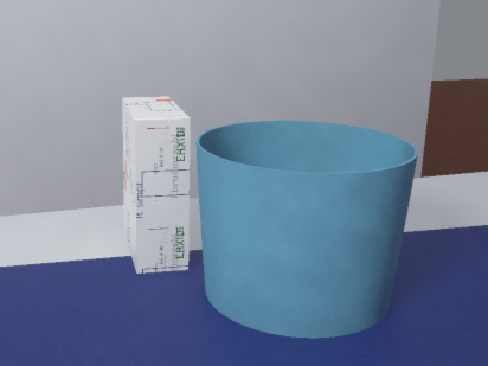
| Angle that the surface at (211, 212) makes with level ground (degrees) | 86 |
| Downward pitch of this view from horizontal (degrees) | 17 |
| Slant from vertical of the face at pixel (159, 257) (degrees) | 0 |
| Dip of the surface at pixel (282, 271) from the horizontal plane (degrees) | 85 |
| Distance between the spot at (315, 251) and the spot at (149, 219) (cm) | 13.9 |
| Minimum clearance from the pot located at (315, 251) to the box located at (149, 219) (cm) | 1.0 |
